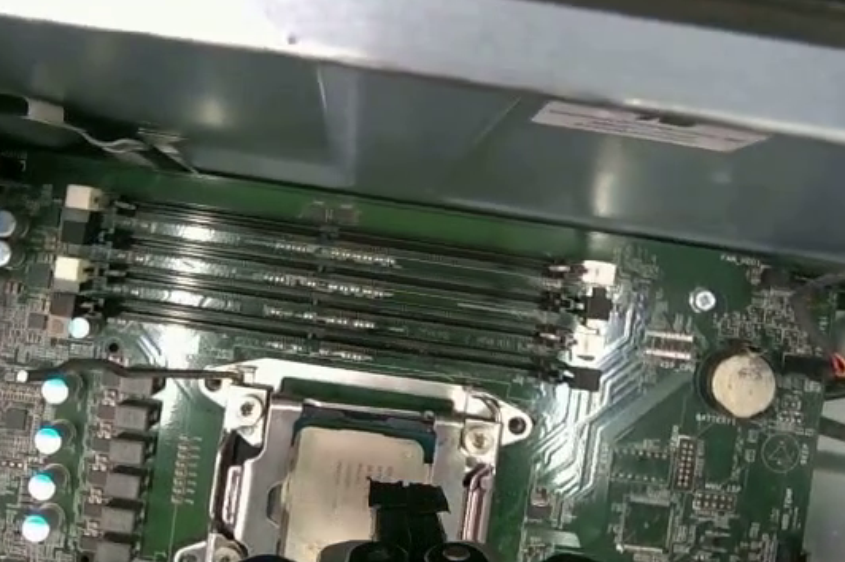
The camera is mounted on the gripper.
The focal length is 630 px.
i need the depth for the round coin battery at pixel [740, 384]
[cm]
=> roughly 19.3 cm
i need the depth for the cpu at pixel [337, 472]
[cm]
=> roughly 18.8 cm
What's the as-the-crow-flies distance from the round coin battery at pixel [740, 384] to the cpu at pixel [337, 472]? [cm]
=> roughly 12.7 cm
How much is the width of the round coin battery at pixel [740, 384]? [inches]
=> roughly 0.9 in
